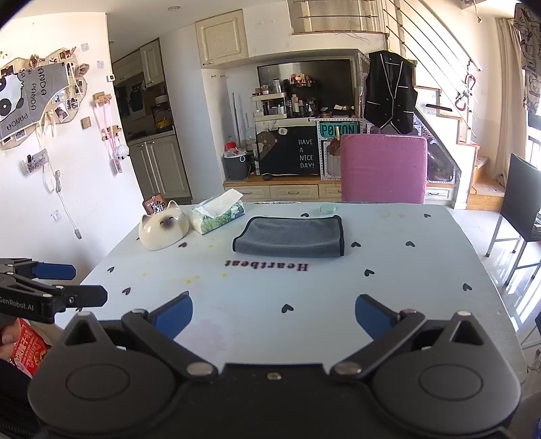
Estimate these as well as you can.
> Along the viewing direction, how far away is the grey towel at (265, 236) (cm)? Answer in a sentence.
The grey towel at (265, 236) has a depth from the camera of 72.7 cm.
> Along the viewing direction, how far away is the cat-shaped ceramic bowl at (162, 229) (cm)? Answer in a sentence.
The cat-shaped ceramic bowl at (162, 229) has a depth from the camera of 72.9 cm.
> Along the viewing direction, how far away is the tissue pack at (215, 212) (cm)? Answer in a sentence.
The tissue pack at (215, 212) has a depth from the camera of 80.0 cm.
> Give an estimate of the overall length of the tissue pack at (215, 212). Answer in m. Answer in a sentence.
The longest visible dimension of the tissue pack at (215, 212) is 0.178 m.
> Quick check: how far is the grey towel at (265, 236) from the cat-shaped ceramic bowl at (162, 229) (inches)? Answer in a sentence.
In the real scene, the grey towel at (265, 236) and the cat-shaped ceramic bowl at (162, 229) are separated by 12.8 in, point to point.
